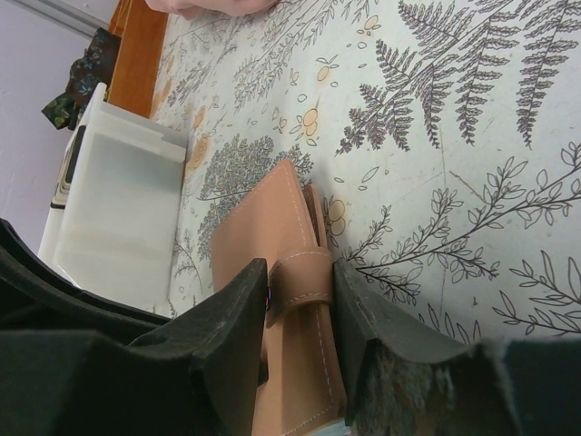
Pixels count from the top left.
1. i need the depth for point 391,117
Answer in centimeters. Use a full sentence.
The camera sees point 391,117 at a depth of 15.6 cm.
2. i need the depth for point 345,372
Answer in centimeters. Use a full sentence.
The z-distance from the camera to point 345,372 is 10.9 cm.
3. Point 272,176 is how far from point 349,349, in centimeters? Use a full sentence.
Point 349,349 and point 272,176 sit about 9.1 cm from each other.
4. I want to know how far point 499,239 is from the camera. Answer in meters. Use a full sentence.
From the lens, point 499,239 is about 0.111 m away.
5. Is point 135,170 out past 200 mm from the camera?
Yes.
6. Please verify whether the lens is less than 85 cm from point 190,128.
Yes.
